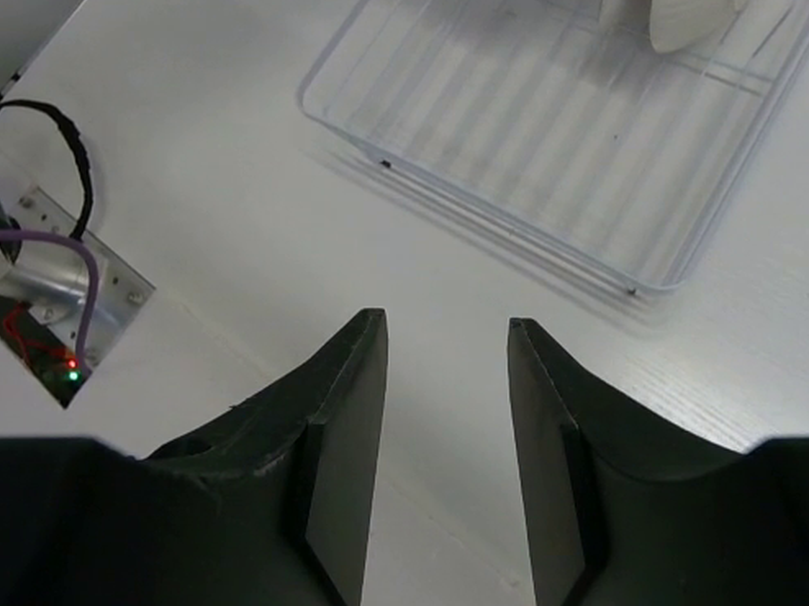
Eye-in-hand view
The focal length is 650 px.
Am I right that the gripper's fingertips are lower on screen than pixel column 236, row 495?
no
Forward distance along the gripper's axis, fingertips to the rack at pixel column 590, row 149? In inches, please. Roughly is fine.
~12 in
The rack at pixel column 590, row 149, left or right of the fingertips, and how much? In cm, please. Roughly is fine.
12 cm to the right
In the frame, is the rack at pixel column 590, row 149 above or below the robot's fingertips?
above
